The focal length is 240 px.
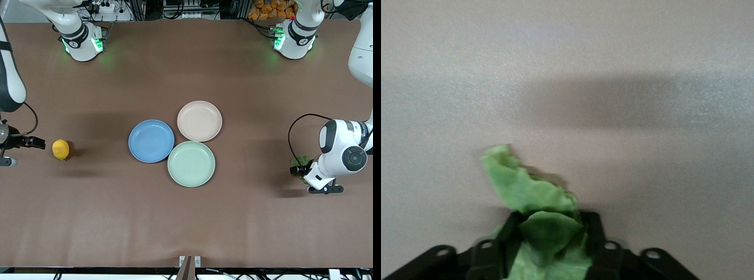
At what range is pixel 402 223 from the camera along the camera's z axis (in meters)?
0.16

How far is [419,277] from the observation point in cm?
9.1

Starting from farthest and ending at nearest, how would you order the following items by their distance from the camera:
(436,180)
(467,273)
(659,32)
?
(436,180), (659,32), (467,273)

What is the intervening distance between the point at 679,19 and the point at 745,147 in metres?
0.09

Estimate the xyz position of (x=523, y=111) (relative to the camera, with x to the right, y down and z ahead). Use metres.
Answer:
(-0.026, -0.017, 0.140)

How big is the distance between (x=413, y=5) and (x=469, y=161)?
0.09 meters

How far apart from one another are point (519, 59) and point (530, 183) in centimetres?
7.2

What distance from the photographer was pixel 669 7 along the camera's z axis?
127mm

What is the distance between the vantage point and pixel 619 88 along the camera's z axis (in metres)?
0.14

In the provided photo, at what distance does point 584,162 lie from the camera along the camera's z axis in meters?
0.14

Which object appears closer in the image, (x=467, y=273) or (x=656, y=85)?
(x=467, y=273)

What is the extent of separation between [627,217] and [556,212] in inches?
1.84

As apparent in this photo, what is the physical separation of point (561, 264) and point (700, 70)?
0.14 m

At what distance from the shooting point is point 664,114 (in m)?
0.14

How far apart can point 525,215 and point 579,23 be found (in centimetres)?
11.8

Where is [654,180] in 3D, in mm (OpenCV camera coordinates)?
(55, 25, 145)

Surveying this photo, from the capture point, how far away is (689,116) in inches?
5.41

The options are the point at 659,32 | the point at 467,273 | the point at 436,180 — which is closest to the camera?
the point at 467,273

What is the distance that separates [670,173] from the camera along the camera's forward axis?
14.4 centimetres

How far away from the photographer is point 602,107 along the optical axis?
0.453 ft

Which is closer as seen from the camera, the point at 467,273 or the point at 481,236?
the point at 467,273

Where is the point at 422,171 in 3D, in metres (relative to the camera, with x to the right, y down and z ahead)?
(-0.093, 0.020, 0.149)

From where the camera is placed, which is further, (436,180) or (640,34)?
(436,180)
